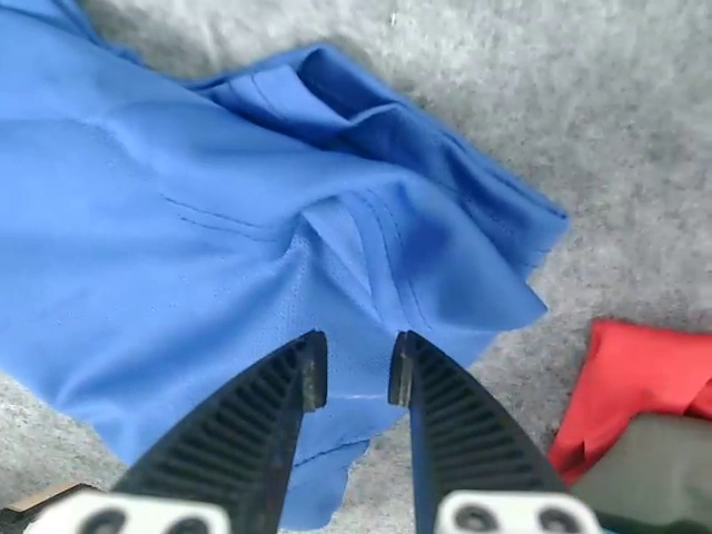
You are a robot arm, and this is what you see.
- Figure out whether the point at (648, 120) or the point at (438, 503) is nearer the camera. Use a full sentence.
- Out of the point at (438, 503) and the point at (648, 120), closest to the camera is the point at (438, 503).
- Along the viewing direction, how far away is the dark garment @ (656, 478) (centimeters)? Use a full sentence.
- From the lens, the dark garment @ (656, 478) is about 15.9 cm away.
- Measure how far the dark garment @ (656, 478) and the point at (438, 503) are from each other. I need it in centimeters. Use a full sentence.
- From the dark garment @ (656, 478) to the point at (438, 503) it is 11.9 cm.
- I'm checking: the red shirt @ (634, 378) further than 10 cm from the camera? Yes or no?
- Yes.
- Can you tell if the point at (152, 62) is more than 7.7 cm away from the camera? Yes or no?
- Yes.
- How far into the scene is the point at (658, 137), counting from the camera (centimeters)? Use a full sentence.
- Along the camera's viewing axis, the point at (658, 137) is 14.2 cm out.
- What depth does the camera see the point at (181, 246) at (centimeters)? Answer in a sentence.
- The distance between the camera and the point at (181, 246) comes out to 15.4 cm.
